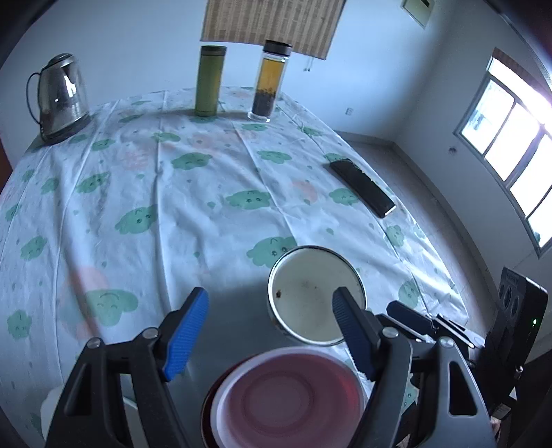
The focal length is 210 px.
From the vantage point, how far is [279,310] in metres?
0.221

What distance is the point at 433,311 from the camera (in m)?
0.269

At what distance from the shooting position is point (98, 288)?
171 millimetres

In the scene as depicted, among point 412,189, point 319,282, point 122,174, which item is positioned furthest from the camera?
point 412,189

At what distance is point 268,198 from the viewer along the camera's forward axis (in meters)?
0.324

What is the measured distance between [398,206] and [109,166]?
0.592 metres

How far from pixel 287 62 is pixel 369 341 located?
535 millimetres

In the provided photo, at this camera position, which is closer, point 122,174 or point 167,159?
point 122,174

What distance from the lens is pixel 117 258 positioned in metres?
0.201

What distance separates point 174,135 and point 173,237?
0.859ft

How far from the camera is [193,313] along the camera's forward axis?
3.61 inches

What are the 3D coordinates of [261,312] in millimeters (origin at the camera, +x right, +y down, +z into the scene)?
(-15, 95, 214)

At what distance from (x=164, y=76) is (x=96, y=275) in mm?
1771

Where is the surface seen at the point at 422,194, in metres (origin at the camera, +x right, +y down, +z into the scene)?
(1.978, -0.423, 2.360)

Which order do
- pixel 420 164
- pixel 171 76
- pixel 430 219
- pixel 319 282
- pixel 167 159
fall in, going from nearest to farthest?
1. pixel 319 282
2. pixel 167 159
3. pixel 171 76
4. pixel 430 219
5. pixel 420 164

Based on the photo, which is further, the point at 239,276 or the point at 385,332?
the point at 239,276

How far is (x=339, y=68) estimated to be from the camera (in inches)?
67.20

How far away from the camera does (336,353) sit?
0.656 ft

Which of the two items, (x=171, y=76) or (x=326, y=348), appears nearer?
(x=326, y=348)

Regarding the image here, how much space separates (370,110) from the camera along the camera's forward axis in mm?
2294

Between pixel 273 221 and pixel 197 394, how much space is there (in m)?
0.235

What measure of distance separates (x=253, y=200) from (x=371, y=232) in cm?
20.6

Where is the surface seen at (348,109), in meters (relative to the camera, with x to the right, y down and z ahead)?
(0.884, -1.401, 2.197)
